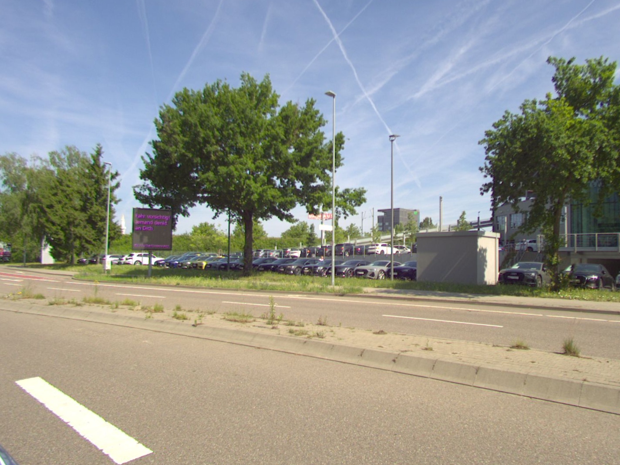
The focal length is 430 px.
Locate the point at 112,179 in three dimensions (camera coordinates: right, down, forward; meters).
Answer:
(-21.91, -5.72, 50.45)

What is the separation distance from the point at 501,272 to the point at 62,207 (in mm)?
52827

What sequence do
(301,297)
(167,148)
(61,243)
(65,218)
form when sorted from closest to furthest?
(301,297), (167,148), (65,218), (61,243)

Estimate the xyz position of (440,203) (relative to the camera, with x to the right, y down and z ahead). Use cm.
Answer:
(1639, -347, 5335)

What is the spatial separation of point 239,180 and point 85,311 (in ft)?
50.4

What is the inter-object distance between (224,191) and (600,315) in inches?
753

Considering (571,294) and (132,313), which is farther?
(571,294)

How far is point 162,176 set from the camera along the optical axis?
90.2ft

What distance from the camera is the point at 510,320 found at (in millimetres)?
10031

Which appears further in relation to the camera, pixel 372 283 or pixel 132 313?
pixel 372 283

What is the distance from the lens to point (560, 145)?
44.4ft

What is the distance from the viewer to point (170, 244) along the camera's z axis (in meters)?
30.2

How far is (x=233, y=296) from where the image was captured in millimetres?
18099

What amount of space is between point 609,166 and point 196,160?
20.3 meters

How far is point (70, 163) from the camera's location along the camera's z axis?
2407 inches

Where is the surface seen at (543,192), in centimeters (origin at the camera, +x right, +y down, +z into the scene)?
(944, -159, 1694)

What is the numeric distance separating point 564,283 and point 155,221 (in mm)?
24489

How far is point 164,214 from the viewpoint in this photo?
30.1 metres

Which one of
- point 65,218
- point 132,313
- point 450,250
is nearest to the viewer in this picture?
point 132,313

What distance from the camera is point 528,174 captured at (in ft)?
49.3

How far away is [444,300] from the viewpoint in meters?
15.7

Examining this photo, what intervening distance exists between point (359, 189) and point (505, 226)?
52.4m
